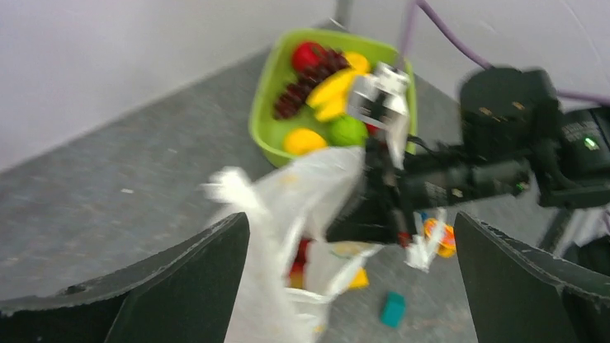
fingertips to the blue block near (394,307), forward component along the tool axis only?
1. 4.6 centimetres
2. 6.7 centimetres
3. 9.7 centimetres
3.
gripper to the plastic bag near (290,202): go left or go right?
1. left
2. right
1.
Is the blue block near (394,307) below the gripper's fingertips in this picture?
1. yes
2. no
1.
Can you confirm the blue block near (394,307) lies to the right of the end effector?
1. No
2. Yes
2.
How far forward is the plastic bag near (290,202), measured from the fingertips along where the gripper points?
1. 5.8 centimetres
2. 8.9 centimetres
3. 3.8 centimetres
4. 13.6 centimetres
4.
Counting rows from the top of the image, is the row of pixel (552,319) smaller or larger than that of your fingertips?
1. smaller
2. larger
2.
